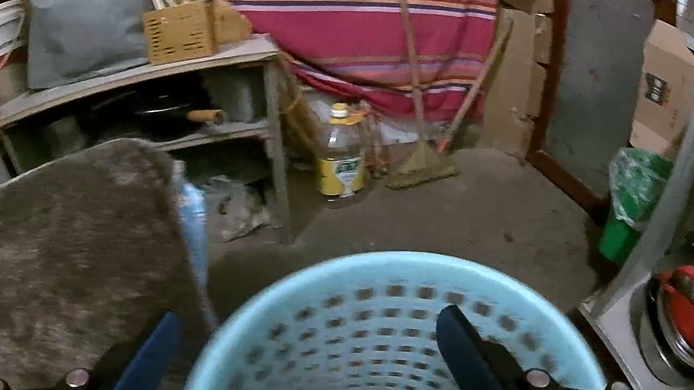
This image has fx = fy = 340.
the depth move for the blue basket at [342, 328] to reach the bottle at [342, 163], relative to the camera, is farther
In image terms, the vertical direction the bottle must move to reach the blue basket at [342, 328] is down.
